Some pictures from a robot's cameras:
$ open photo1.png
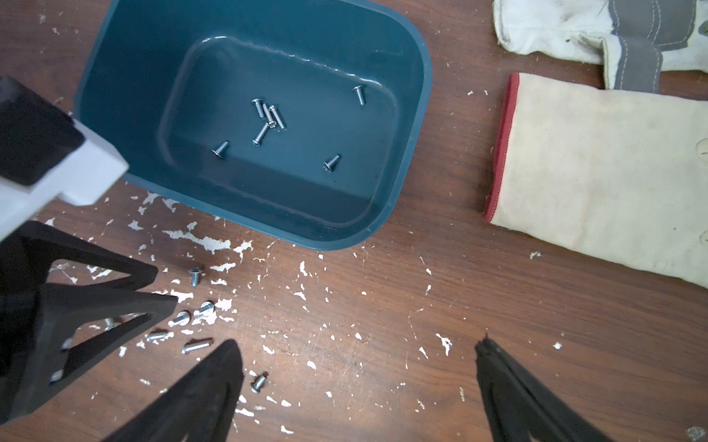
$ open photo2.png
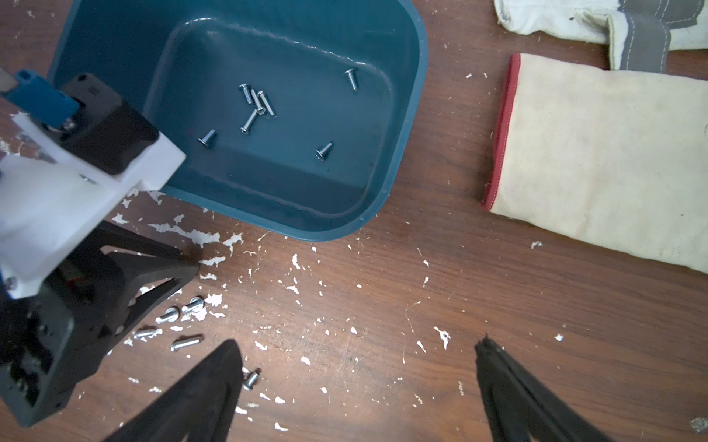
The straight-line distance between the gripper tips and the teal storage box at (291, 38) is 24.7 cm.
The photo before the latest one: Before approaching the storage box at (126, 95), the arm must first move 19.0 cm to the left and 7.9 cm up.
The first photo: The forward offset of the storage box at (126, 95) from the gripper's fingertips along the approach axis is 15.8 cm.
